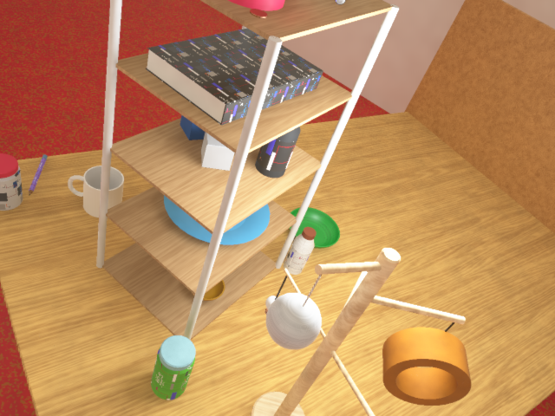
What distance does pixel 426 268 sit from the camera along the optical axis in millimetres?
1281

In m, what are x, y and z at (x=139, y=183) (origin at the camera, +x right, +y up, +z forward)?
(-0.358, 0.064, 1.197)

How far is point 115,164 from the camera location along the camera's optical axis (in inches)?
48.16

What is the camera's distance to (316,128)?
65.29 inches

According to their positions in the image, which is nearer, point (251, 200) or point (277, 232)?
point (251, 200)

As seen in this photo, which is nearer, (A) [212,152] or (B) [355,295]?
(B) [355,295]

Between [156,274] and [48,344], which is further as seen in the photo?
[156,274]

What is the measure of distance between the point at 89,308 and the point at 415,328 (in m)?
0.61

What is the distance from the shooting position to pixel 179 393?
80.9 centimetres

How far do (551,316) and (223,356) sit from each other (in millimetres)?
912

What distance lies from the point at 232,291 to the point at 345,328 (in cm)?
43.8

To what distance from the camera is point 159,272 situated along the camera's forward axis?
100.5 centimetres

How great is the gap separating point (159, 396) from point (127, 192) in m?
0.54

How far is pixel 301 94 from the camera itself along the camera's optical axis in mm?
769

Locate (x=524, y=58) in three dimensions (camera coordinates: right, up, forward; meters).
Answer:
(0.802, 0.487, 1.567)

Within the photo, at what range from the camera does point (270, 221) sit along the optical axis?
0.99 m

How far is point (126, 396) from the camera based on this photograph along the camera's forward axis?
2.630 ft
